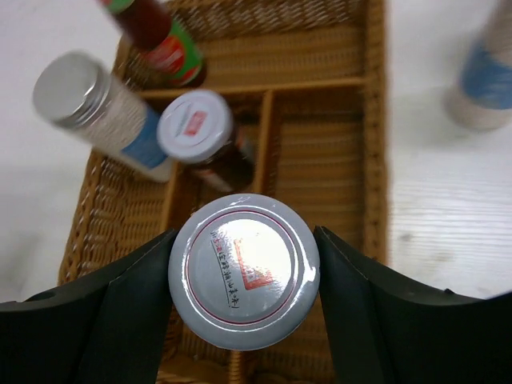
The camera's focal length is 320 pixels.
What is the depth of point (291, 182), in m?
0.316
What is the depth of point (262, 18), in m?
0.356
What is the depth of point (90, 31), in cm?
48.6
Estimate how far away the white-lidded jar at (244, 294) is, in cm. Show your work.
Actual size: about 5.9 cm
Endpoints: (244, 194), (244, 350)
Apparent size = 350 - 194 = 156 px
Depth = focal length * actual size / apparent size = 320 * 5.9 / 156 = 12.1 cm
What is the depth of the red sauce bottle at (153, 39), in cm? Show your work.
Actual size: about 4.7 cm
Endpoints: (140, 50), (177, 21)
Apparent size = sqrt((177 - 140)^2 + (50 - 21)^2) = 47 px
Depth = focal length * actual size / apparent size = 320 * 4.7 / 47 = 32.0 cm
